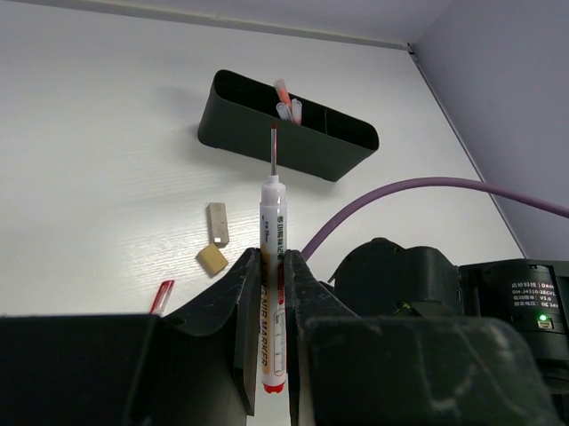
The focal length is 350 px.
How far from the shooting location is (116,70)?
0.47m

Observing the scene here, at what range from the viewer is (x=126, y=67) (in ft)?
1.56

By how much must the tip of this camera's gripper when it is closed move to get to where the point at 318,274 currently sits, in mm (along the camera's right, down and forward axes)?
(49, 61, 328)

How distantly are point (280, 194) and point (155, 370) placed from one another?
0.329 ft

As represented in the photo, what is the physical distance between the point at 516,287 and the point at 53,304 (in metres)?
0.39

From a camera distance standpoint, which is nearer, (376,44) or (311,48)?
(311,48)

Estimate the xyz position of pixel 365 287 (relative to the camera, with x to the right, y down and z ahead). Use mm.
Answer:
(50, 44, 221)

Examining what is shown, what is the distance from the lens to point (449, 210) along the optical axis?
26.25 inches

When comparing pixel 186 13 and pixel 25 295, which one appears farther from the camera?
pixel 186 13

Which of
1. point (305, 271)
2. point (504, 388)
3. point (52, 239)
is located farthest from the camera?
point (52, 239)

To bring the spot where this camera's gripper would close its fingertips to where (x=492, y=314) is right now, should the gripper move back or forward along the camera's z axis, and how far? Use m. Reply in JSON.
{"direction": "forward", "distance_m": 0.077}

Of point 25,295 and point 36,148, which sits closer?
point 25,295

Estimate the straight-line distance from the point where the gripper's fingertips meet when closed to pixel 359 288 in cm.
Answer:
9.5

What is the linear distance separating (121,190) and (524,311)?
1.315ft

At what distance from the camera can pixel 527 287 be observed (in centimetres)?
22.2

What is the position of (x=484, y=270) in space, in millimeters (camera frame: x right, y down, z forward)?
(140, 37, 244)

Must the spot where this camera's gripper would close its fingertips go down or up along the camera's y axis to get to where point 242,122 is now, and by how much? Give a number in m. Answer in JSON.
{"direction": "up", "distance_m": 0.135}

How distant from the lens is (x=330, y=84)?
2.168 ft

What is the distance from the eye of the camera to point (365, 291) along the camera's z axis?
21.9 cm

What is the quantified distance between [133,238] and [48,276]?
0.286 ft

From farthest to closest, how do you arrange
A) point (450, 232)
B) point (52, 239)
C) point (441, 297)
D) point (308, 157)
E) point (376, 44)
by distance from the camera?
point (376, 44) → point (450, 232) → point (308, 157) → point (52, 239) → point (441, 297)

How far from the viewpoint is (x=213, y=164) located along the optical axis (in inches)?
18.68

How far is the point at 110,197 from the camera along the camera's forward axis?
39.5 cm

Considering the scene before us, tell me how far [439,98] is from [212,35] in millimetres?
589

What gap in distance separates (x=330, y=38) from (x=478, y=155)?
1.442ft

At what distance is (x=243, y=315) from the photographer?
0.09m

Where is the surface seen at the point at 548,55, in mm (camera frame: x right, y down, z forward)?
(511, -318, 673)
